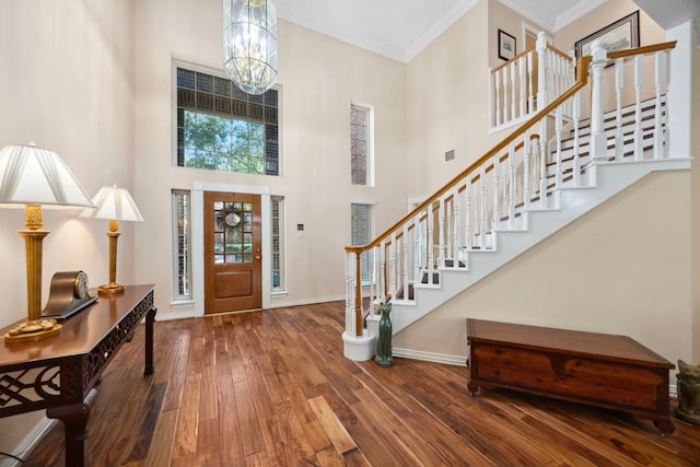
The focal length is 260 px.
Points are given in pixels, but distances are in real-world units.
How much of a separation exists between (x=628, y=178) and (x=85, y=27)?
4660 millimetres

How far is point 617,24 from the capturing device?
13.4ft

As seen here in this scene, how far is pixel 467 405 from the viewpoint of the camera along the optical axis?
6.13ft

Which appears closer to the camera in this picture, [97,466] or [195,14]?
[97,466]

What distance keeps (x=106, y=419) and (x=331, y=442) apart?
59.3 inches

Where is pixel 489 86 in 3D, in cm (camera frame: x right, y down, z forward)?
(214, -224, 403)

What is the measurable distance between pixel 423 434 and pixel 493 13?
18.2 feet

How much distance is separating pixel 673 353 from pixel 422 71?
210 inches

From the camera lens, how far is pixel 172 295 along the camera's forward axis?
3.81 metres

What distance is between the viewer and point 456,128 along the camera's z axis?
4566 millimetres

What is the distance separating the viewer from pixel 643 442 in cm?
152

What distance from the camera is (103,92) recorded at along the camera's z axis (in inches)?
104

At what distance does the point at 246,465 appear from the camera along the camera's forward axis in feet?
4.57

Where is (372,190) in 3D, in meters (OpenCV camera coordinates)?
(0.45, -0.85, 5.25)

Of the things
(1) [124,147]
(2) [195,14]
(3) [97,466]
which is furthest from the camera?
(2) [195,14]

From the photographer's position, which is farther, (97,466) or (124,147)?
(124,147)

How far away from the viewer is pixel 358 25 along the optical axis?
15.7 feet

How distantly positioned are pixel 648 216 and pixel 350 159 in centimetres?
401

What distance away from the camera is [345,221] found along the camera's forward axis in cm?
497

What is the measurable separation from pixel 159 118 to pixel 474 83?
4.80 m

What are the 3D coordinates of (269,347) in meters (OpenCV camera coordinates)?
(-0.88, 1.24, 2.88)

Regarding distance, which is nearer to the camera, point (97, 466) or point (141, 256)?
point (97, 466)

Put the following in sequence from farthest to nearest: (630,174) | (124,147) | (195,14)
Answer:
(195,14) > (124,147) > (630,174)
